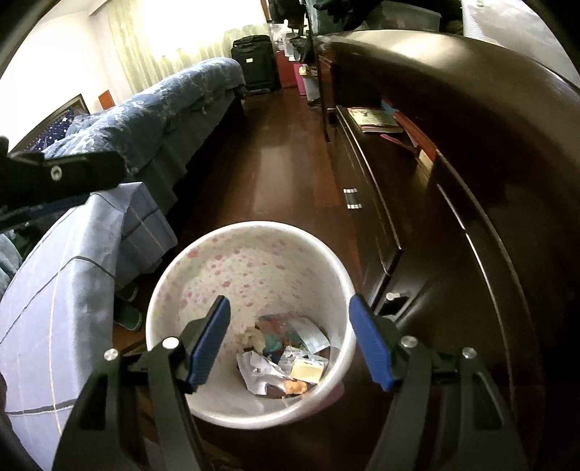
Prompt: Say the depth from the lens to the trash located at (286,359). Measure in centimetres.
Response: 34.0 cm.

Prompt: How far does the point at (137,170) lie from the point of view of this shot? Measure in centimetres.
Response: 53.8 cm.

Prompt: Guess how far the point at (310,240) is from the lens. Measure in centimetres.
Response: 22.8 cm.

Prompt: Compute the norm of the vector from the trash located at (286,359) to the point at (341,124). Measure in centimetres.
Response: 61.9 cm.

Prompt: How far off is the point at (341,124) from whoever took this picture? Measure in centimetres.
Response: 58.3 cm.

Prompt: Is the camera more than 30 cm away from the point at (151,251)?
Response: Yes.

